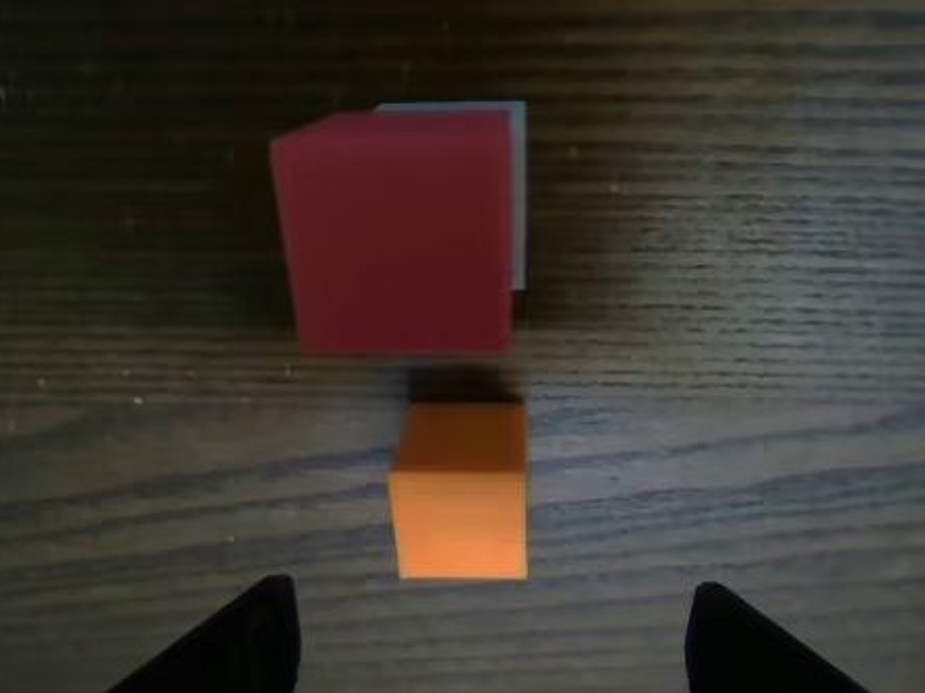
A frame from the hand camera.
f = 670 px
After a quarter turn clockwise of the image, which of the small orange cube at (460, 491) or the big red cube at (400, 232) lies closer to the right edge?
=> The big red cube.
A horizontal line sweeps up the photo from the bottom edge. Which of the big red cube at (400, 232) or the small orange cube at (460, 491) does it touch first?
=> The small orange cube.
